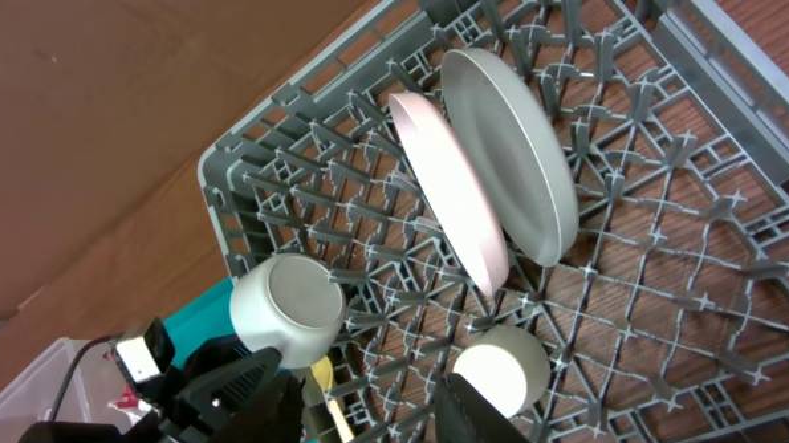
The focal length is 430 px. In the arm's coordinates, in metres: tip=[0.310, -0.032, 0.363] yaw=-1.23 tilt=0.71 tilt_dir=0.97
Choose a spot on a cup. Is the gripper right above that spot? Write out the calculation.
Cup: pixel (288, 304)
Going straight down, the gripper lands at: (534, 316)
Offset right in the picture ≈ -0.201 m
Offset up in the picture ≈ 0.010 m
Picture right, in the arm's axes = (cos(yaw), sin(yaw)) = (cos(-1.23), sin(-1.23)) = (0.334, -0.942)
Picture up, in the arm's axes = (-sin(yaw), cos(yaw)) = (0.942, 0.334)
Move = offset right × picture right + offset up × picture up = -0.201 × (0.334, -0.942) + 0.010 × (0.942, 0.334) = (-0.058, 0.193) m
Target = tip + move = (0.310, -0.032) + (-0.058, 0.193) = (0.252, 0.161) m
Distance to move = √((-0.058)² + 0.193²) = 0.202 m
Lined up (within 0.02 m)? 0.202 ≥ 0.02, so no
